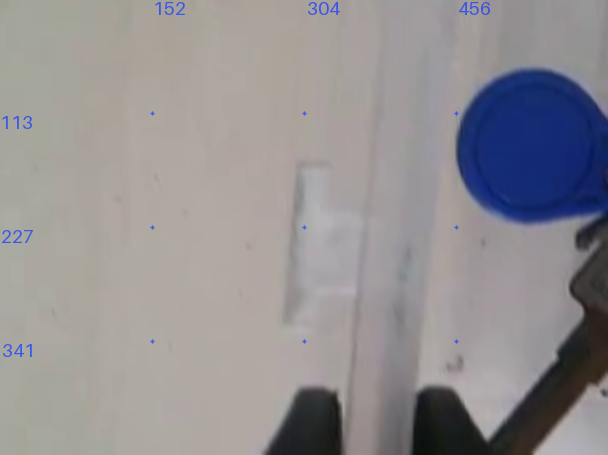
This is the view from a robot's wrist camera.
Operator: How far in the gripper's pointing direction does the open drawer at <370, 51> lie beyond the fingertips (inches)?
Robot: 8.7 inches.
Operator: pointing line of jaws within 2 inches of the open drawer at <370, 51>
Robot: Yes.
